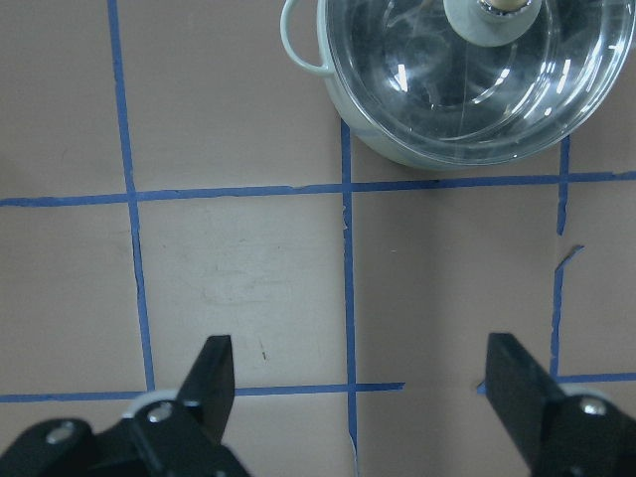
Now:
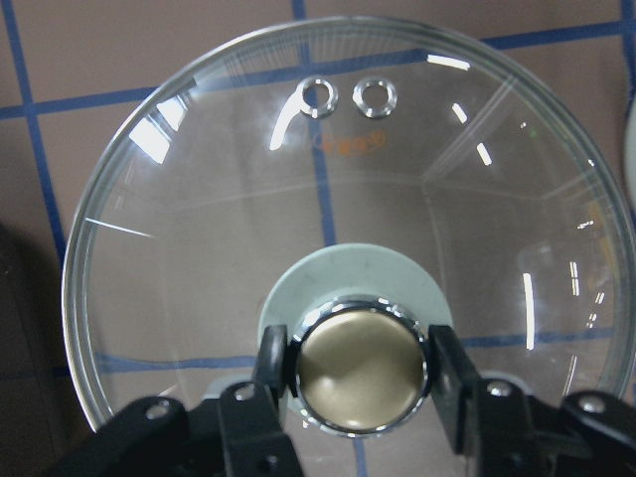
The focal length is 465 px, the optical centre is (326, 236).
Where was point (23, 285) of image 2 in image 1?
out of view
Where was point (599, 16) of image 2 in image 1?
out of view
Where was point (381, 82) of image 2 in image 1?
out of view
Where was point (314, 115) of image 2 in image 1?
out of view
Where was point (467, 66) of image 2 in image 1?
out of view
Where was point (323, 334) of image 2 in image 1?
out of view
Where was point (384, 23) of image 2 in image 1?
out of view
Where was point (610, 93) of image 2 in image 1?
out of view
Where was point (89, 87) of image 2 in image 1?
out of view
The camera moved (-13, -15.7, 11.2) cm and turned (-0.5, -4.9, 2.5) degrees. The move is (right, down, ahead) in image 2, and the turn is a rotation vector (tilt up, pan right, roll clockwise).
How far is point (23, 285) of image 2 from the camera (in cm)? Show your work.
Same point in image 1: out of view, so can't triangulate
Depth by eye: about 40.8 cm
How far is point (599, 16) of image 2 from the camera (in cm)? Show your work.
Same point in image 1: out of view, so can't triangulate
Depth by eye: about 34.9 cm
